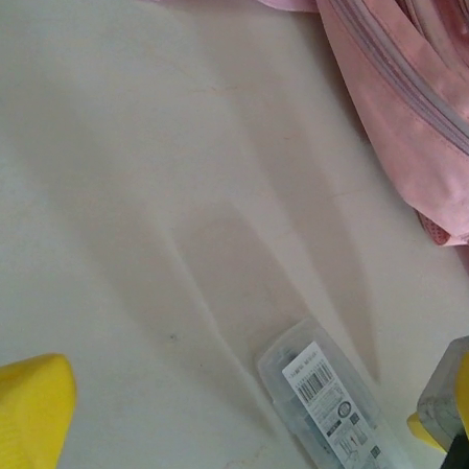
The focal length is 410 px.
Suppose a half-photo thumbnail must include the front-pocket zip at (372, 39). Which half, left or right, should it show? right
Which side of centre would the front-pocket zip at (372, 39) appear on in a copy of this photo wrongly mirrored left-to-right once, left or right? left
